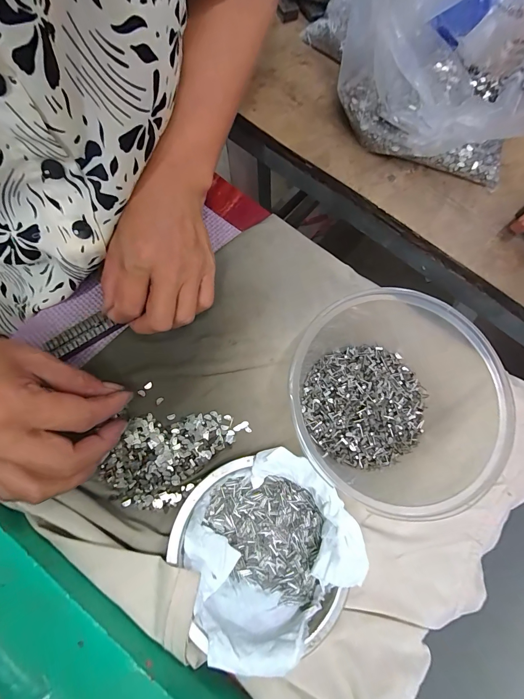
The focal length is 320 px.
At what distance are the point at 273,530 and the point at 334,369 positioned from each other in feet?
0.440

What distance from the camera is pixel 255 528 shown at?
238 millimetres

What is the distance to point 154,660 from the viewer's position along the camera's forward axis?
7.26 inches

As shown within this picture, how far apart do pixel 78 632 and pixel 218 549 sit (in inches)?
3.46

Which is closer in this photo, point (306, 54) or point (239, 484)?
point (239, 484)

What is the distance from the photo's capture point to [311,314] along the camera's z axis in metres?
0.284

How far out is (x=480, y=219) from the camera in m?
0.289

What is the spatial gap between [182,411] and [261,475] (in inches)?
3.10

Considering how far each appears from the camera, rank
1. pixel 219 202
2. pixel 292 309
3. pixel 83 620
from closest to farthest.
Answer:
pixel 83 620 → pixel 292 309 → pixel 219 202

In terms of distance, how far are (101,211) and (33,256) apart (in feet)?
0.232

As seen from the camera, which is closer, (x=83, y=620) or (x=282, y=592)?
(x=83, y=620)

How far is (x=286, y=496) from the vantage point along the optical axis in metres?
0.247

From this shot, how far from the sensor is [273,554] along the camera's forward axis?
23.4 cm

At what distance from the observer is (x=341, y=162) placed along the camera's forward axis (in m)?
0.298

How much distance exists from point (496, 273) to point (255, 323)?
0.215 metres

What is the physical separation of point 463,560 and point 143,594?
0.240 metres

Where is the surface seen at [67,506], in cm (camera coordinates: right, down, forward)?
(-13.0, 10.5, 21.4)

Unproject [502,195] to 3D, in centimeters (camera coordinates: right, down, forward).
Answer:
(22.6, -14.5, 29.8)

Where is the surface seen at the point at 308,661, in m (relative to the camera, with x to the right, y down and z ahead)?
(0.031, 0.209, 0.213)

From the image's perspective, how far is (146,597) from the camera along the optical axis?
202 mm

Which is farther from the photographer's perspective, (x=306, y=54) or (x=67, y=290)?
(x=306, y=54)

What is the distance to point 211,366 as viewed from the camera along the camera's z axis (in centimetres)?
26.4

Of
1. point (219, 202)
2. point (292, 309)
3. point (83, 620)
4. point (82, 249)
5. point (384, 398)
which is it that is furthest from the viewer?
point (219, 202)
